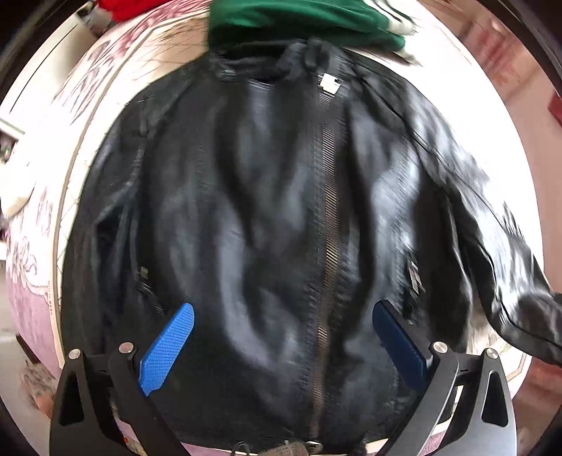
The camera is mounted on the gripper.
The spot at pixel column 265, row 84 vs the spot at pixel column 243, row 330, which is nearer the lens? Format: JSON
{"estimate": "spot at pixel column 243, row 330"}
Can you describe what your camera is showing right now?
A black leather jacket with a front zipper lies spread out on a pale, patterned surface, with green and red fabric behind it and two open gripper fingers in the foreground.
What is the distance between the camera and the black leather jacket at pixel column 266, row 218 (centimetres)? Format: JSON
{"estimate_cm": 17.0}
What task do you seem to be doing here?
I seem to be handling or folding clothing, with a garment laid out flat in front of me.
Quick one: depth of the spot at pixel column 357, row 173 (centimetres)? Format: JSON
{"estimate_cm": 17.3}
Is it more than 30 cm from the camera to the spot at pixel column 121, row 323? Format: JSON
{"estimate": false}
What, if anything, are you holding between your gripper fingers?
Nothing; the fingers are open.
